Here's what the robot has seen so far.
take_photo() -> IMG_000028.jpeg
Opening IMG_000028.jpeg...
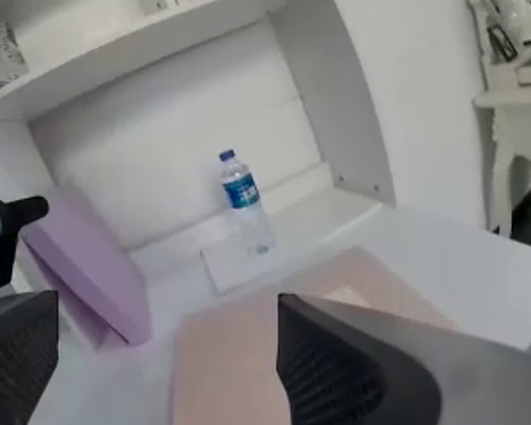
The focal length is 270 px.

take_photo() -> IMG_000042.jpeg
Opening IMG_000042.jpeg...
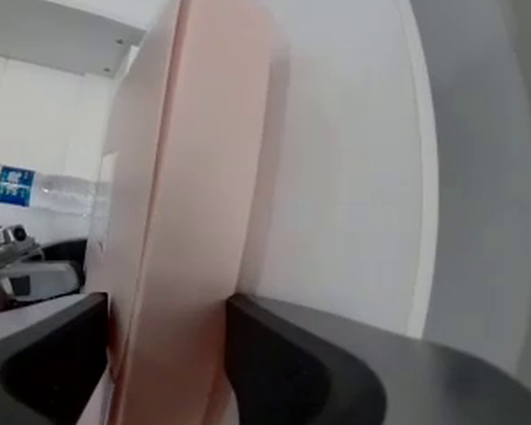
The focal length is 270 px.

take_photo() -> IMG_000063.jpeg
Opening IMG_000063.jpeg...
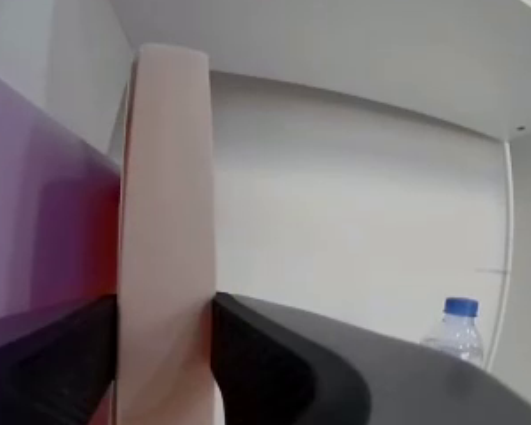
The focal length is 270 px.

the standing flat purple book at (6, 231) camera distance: 3.5in.
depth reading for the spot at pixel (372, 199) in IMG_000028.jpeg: 26.2in.
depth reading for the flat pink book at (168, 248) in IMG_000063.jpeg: 3.9in.
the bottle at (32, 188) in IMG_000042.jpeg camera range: 12.0in.
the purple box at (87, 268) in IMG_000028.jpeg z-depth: 15.3in.
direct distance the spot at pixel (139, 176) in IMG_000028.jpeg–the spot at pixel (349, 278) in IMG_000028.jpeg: 20.6in.
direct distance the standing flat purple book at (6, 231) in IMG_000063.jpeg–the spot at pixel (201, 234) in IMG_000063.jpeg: 3.8in.
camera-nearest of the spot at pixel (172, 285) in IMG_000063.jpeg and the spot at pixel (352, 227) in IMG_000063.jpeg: The spot at pixel (172, 285) in IMG_000063.jpeg.
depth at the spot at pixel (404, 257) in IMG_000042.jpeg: 3.0in.
